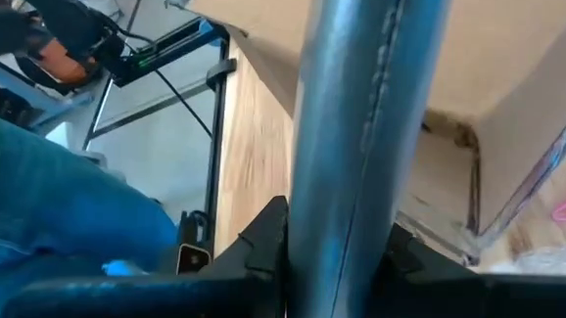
| closer to camera (the spot at pixel column 296, row 289 vs the spot at pixel column 161, row 53) | the spot at pixel column 296, row 289 |
| closer to camera (the spot at pixel column 557, row 213 vs the spot at pixel column 339, row 250) | the spot at pixel column 339, row 250 |
| closer to camera (the spot at pixel column 50, row 128 vs the spot at pixel column 329, row 249) | the spot at pixel column 329, row 249 |
| estimated depth of the spot at pixel column 15, row 201 | 55.5 cm |
| direct distance the spot at pixel column 50, row 128–the spot at pixel column 15, row 201 | 258.7 cm |
